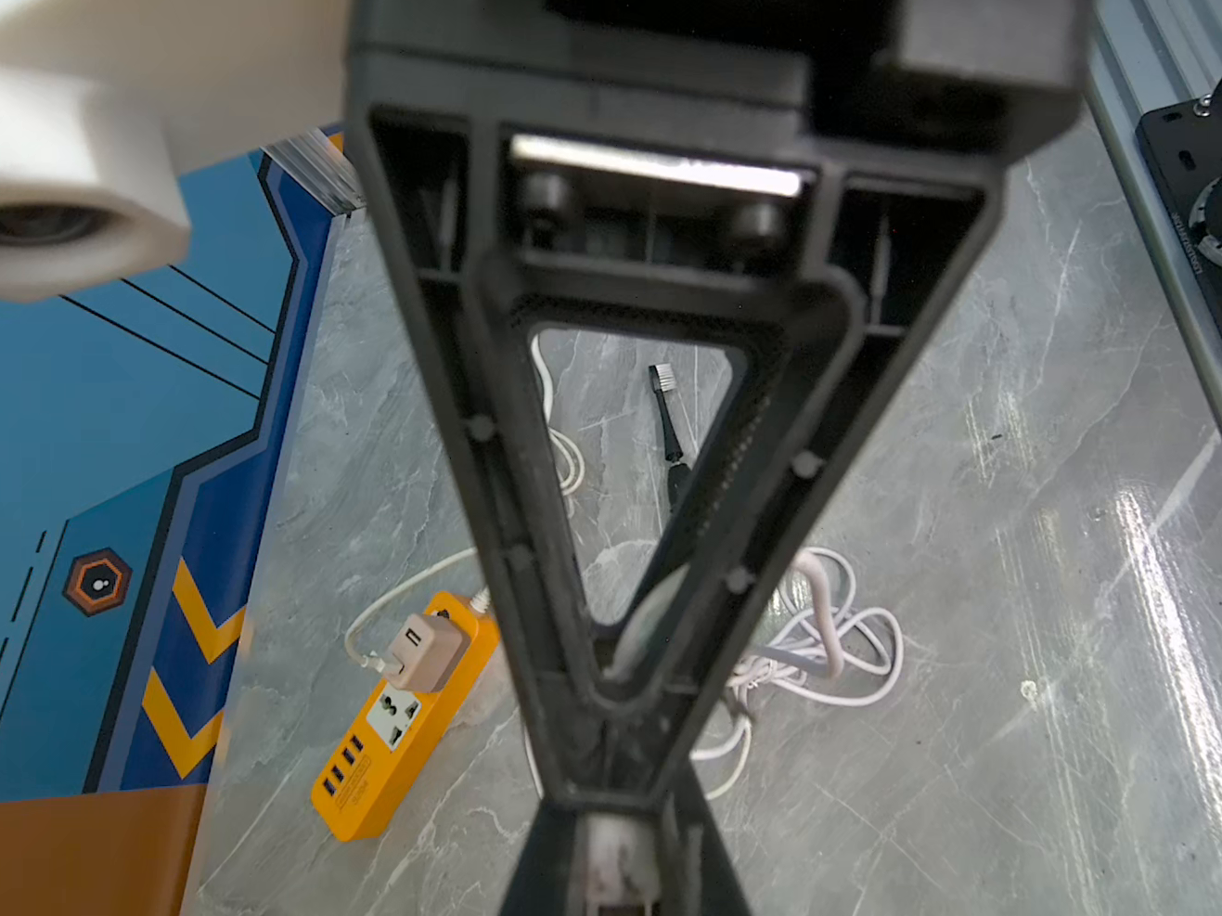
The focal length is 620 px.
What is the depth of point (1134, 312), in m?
0.390
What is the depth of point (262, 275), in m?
0.656
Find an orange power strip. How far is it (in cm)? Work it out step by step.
Location: (357, 793)
Edges: (369, 698), (438, 742)
Size in the image = √((438 - 369)² + (742 - 698)²) = 82 px
Actual size ≈ 5.6 cm
Depth = focal length · actual size / size in the image = 620 · 5.6 / 82 = 42.3 cm
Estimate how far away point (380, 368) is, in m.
0.605
